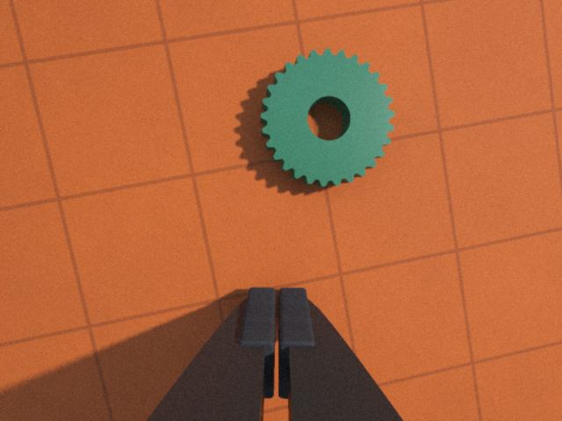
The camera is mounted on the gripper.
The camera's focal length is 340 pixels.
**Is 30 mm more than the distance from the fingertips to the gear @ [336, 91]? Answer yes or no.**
no

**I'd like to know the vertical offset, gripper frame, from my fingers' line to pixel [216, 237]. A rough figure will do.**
21 mm up

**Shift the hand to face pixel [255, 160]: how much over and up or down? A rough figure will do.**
6 mm to the left; 44 mm up

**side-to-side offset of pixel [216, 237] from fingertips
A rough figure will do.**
18 mm to the left

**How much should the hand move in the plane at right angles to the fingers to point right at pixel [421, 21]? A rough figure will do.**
44 mm to the right; 85 mm up

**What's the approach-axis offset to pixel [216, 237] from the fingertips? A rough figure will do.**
6 mm

